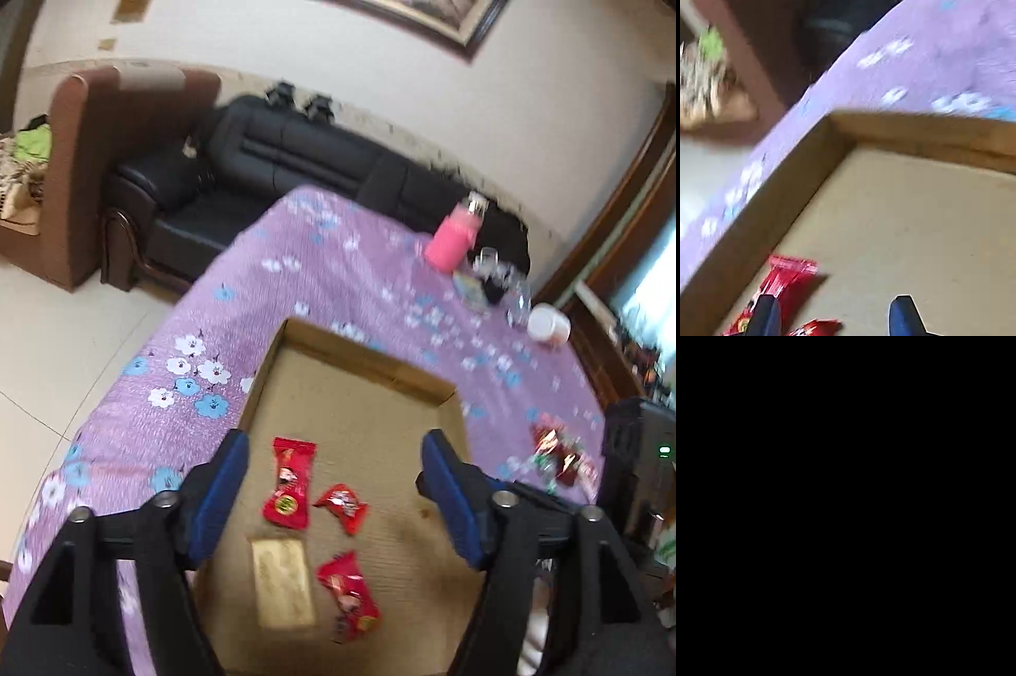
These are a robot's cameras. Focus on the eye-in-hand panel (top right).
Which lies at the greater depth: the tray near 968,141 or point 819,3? point 819,3
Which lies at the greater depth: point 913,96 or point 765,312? point 913,96
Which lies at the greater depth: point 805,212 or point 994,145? point 805,212
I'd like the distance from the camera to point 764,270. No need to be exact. 23 centimetres
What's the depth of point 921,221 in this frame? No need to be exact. 21 centimetres
